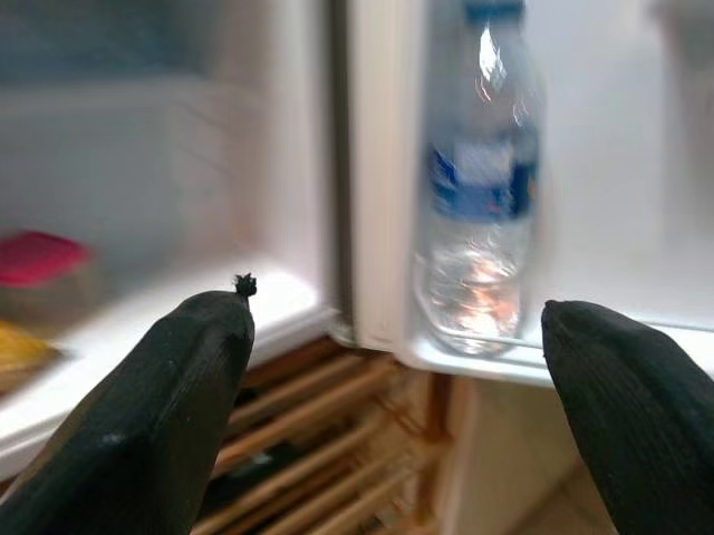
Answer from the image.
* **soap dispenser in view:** no
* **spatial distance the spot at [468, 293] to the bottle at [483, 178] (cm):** 8.7
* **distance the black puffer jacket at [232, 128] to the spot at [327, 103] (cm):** not in view
